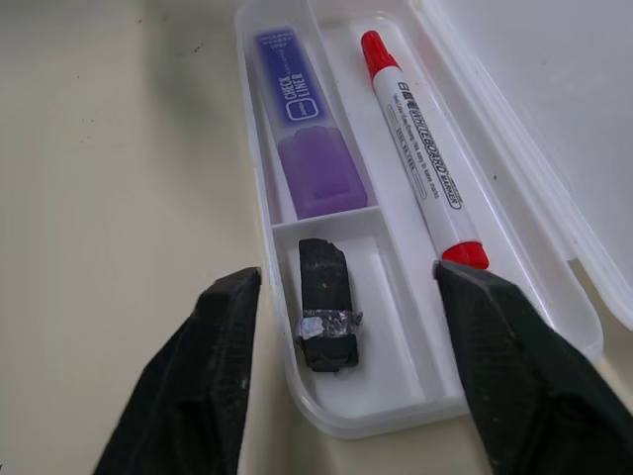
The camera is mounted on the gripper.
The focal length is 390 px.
width across the purple marker	25 millimetres.
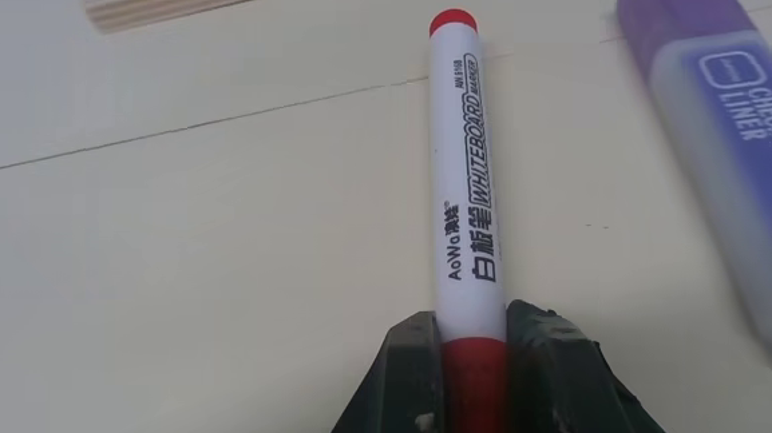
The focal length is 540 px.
width across the white barrel at x=468, y=257	12 millimetres.
